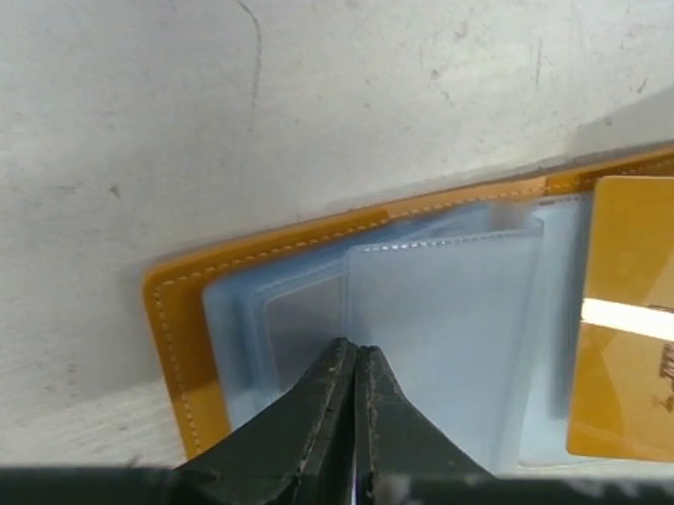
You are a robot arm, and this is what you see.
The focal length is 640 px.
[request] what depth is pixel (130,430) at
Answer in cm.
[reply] ~15.6 centimetres
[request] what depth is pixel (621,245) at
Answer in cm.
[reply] ~16.6 centimetres
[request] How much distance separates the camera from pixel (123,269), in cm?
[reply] ~13.7 centimetres
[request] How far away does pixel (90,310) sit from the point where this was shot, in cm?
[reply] ~13.8 centimetres
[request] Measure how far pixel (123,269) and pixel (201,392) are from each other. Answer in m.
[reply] ~0.036 metres
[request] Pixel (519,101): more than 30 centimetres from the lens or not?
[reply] nope
